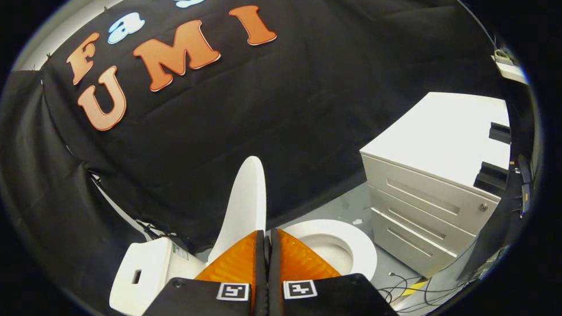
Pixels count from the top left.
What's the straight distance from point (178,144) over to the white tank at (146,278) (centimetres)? ~78.4 cm
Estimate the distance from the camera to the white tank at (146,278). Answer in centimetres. ~28.1 cm
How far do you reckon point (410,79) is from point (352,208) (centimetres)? ~114.7 cm
